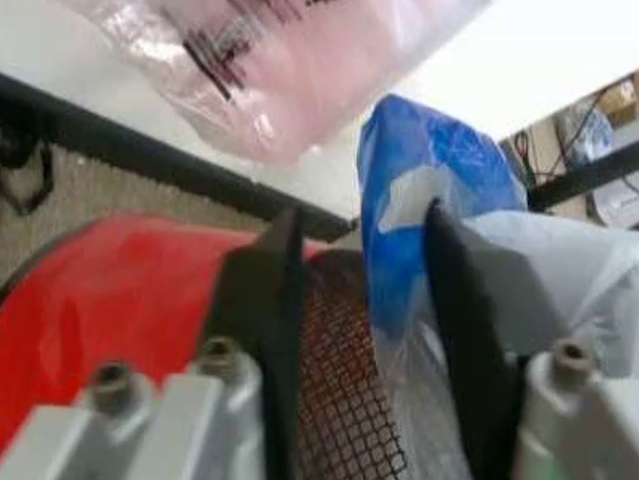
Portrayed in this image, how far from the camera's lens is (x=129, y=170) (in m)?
0.538

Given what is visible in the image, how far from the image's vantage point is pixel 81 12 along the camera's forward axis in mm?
308

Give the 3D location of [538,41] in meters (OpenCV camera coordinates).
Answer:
(0.200, -0.136, 0.477)

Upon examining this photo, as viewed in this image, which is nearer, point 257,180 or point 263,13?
point 263,13

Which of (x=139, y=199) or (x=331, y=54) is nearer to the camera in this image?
(x=331, y=54)

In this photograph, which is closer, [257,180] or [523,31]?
[523,31]

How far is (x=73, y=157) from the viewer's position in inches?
19.45

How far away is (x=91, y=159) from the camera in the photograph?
1.663 feet

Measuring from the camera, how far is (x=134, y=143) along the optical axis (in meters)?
0.504

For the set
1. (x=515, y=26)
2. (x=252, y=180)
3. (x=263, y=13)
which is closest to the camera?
(x=263, y=13)

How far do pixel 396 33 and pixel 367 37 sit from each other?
1.8cm

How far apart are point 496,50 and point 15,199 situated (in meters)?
0.436

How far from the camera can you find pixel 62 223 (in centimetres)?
47.4

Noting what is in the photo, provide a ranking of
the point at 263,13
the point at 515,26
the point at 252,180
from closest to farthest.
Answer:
the point at 263,13 < the point at 515,26 < the point at 252,180

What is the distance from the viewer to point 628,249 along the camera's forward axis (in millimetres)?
143

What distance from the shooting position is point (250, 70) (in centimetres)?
33.1

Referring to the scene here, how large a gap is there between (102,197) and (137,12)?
238 millimetres

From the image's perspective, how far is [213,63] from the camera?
0.327m

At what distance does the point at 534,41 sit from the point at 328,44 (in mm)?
250

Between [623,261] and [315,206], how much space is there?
565 millimetres

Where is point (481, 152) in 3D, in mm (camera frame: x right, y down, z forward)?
(46, -19, 150)

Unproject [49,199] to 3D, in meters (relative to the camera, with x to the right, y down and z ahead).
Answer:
(-0.243, -0.027, 0.469)
